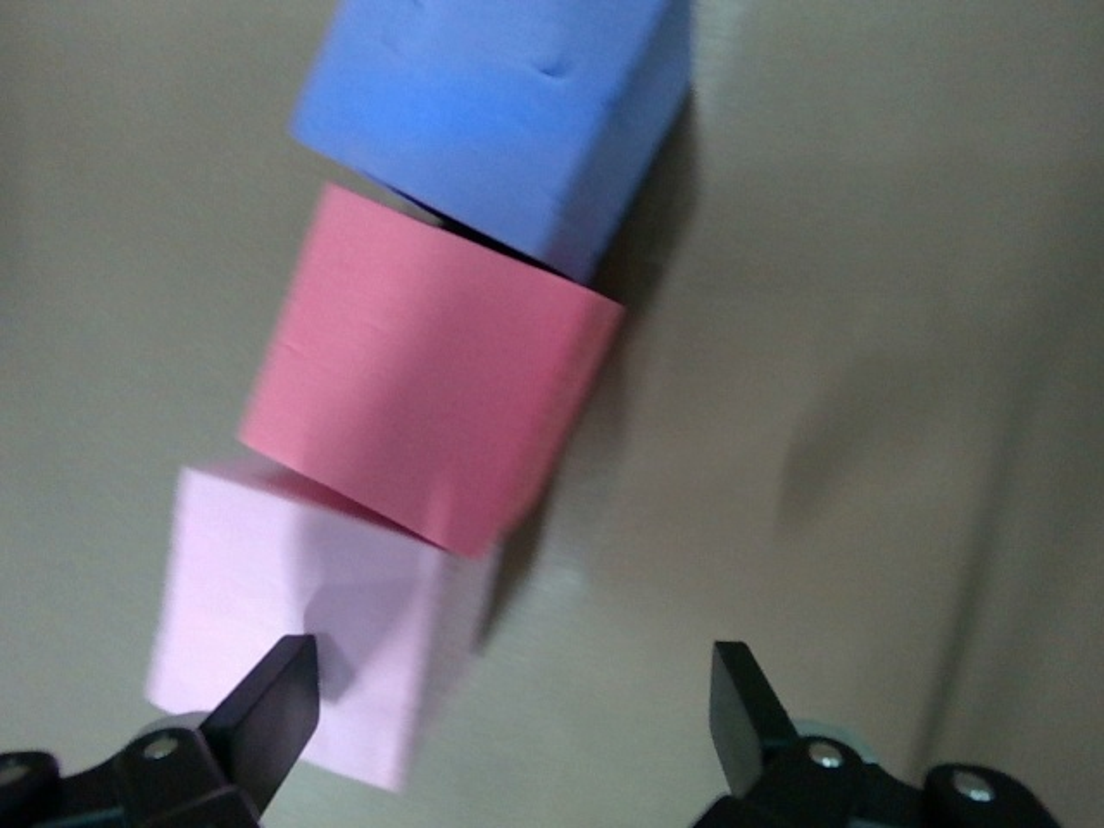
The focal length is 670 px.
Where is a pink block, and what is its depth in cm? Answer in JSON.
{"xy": [432, 366], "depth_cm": 13.8}
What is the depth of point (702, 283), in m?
0.19
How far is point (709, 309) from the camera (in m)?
0.19
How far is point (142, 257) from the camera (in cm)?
19.9
